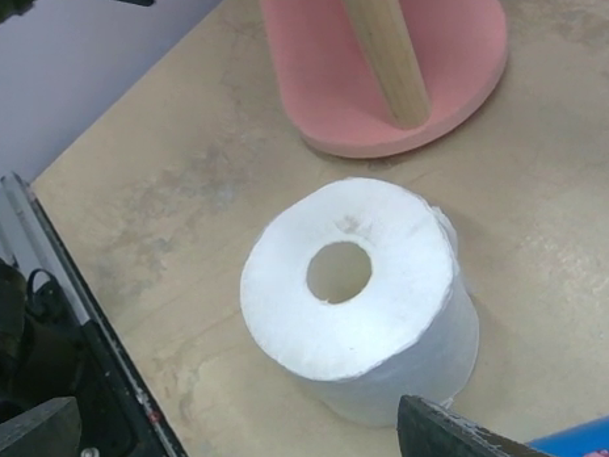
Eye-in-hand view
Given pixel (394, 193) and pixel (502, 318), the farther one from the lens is pixel (502, 318).
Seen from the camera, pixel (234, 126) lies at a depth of 53.8 cm.
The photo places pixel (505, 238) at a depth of 38.3 cm.
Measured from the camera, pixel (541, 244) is 37.2 cm away.
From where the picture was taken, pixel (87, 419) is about 41.9 cm away.
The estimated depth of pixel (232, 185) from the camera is 50.0 cm.
